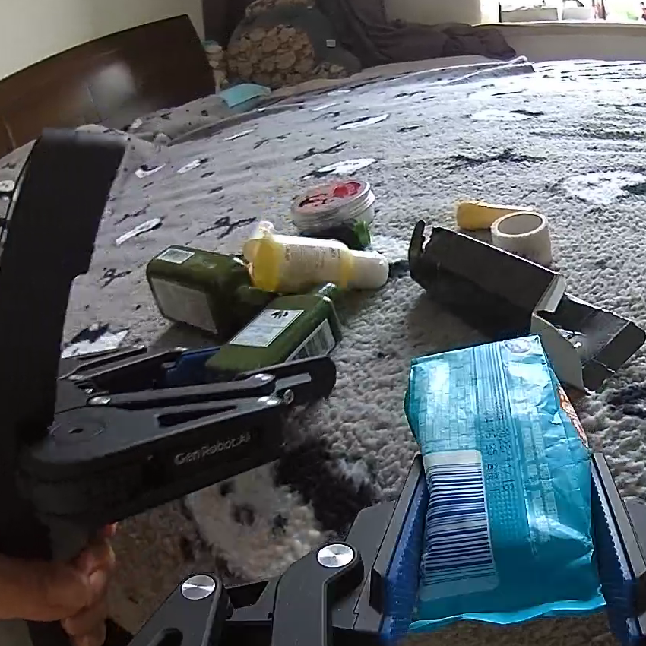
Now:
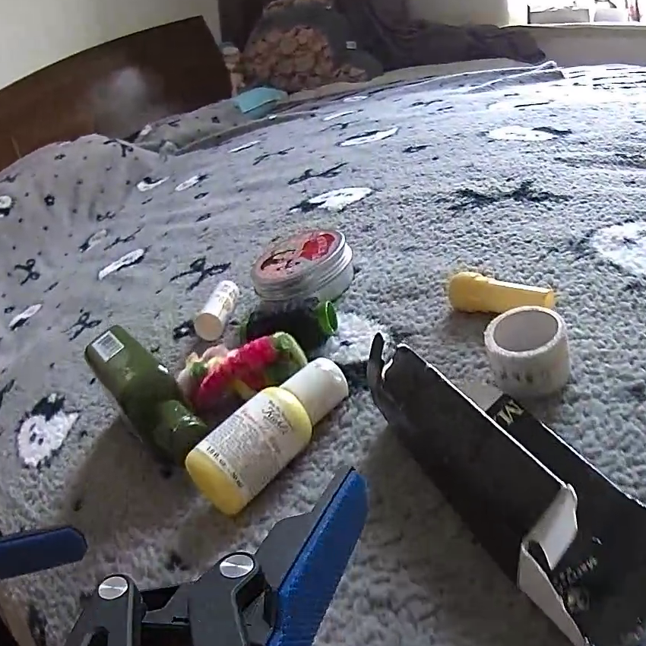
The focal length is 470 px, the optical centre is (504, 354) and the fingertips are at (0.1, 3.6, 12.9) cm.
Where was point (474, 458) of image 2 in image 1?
[496, 274]
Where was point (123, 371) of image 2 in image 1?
[202, 264]
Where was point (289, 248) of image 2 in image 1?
[320, 192]
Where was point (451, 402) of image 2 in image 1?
[477, 250]
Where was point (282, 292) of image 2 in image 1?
[319, 222]
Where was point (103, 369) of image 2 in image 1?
[177, 269]
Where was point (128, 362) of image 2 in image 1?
[204, 260]
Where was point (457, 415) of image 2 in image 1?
[482, 256]
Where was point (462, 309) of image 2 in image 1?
[467, 228]
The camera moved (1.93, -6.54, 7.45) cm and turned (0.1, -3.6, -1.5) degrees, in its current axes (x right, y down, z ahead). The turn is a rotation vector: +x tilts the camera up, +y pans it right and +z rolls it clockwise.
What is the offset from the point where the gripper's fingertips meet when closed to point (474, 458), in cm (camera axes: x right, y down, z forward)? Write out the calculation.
Same point in image 1: (496, 274)
Lens distortion: small
Without the rotation = (496, 274) rotated by (-0.1, 3.6, 1.5) degrees = (528, 275)
Shift in y = 275 - 458 = -183 px
Pixels from centre = 275 - 354 = -79 px
Depth = (focal length * move down - pixels from centre * move ahead) / shift = (470 * (-6.54) - (-79) * 7.45) / (-183) = (-3073.8 - (-588.55)) / (-183) = -2485.25 / (-183) = 13.6 cm
Right of the camera = (x - centre x) * depth / focal length = (474 - 504) * 13.6 / 470 = -0.9 cm
Down from the camera = (y - centre y) * depth / focal length = (458 - 354) * 13.6 / 470 = 3.0 cm
Offset = (right, down, depth) - fingertips = (-0.9, 3.0, 13.6) - (0.1, 3.6, 12.9) = (-1.0, -0.6, 0.7) cm
Between the fingers? maybe
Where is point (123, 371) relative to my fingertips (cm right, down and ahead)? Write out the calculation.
Same point in image 1: (202, 264)
Lens distortion: too large to triangulate
Depth by eye: about 16.6 cm
Right of the camera: about -17.8 cm
Down from the camera: about 0.8 cm
Offset = (right, down, depth) - fingertips = (-17.8, 0.8, 16.6) - (0.1, 3.6, 12.9) = (-17.9, -2.8, 3.7) cm
Between the fingers? no
